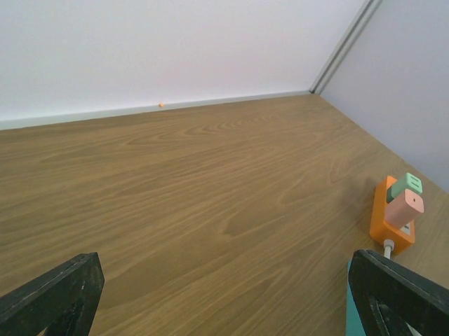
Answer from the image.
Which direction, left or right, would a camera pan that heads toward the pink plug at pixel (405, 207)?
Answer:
right
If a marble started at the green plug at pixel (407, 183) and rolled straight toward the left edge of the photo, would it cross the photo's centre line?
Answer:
yes
